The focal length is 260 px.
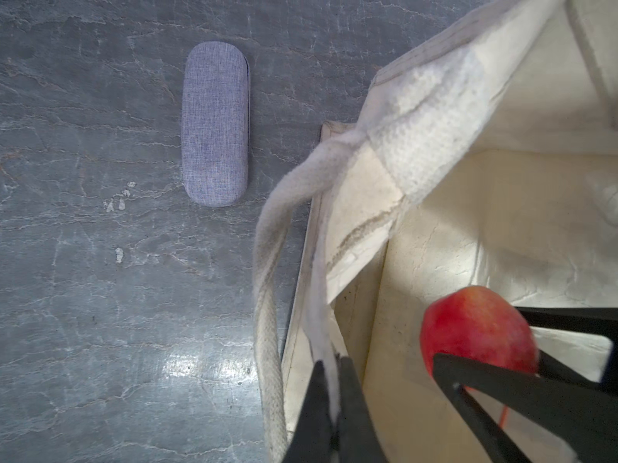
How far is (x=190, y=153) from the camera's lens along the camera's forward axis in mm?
266

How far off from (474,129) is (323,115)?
0.279 meters

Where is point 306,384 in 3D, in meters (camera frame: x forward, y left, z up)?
(0.312, 0.002, -0.170)

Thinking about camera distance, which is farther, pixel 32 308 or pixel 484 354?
pixel 32 308

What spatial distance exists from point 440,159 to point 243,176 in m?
0.227

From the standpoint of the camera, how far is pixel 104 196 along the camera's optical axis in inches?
10.89

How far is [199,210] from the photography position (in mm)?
295

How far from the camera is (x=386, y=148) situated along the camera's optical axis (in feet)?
0.237

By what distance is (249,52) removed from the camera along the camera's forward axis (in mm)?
308

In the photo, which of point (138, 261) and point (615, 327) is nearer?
point (615, 327)

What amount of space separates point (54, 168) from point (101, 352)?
0.174 m

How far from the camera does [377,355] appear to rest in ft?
1.047

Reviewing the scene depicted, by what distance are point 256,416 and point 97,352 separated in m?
0.176

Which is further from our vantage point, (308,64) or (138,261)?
(308,64)

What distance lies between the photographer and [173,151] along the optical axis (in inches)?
11.40

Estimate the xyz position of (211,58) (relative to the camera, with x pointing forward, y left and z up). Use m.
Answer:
(0.270, 0.097, 0.165)

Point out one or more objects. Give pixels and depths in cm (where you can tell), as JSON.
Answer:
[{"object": "red apple", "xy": [478, 333], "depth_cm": 13.3}, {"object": "grey glasses case", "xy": [216, 124]}]

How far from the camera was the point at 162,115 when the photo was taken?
0.287 metres
